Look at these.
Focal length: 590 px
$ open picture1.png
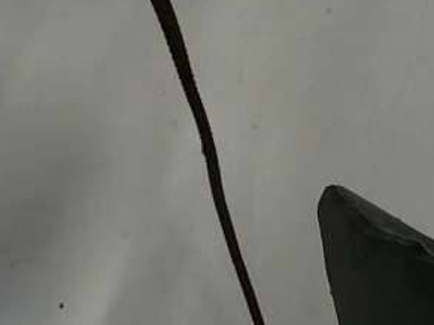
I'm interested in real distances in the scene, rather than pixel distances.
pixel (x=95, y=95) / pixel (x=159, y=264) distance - 96 mm
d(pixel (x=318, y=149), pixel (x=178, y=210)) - 87 mm
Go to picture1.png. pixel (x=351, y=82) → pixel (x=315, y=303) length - 129 mm
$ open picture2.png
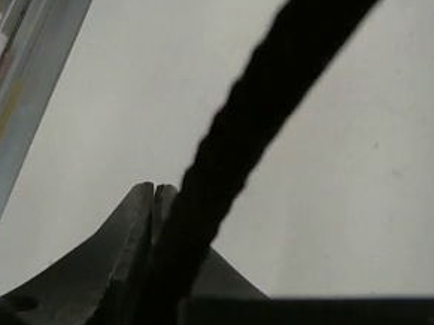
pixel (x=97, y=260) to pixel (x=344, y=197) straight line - 242 mm
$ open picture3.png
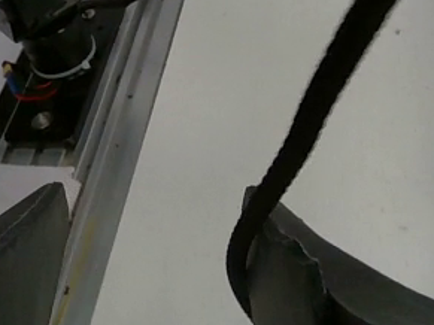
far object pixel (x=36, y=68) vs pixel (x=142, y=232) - Pixel (x=36, y=68)
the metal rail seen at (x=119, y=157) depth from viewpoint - 493 mm
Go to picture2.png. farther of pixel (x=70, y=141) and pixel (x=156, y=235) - Pixel (x=70, y=141)
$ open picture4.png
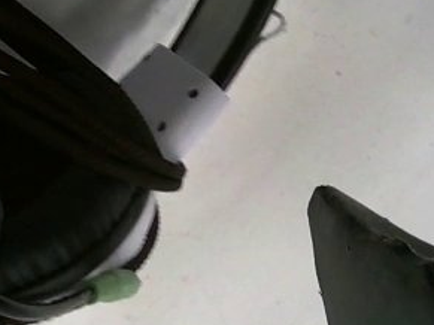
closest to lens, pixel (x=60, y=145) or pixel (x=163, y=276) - Pixel (x=60, y=145)
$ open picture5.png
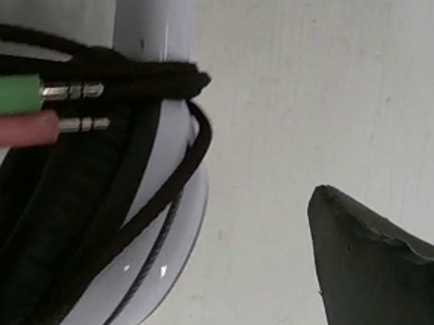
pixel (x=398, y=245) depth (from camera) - 105 mm
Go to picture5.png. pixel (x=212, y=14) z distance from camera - 267 mm
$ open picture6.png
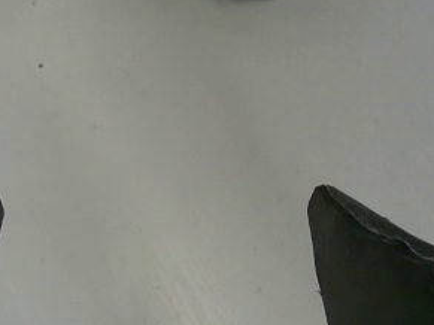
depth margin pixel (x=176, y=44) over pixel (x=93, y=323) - 63 mm
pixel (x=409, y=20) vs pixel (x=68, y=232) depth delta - 90 mm
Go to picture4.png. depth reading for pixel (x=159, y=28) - 248 mm
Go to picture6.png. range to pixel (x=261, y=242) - 357 mm
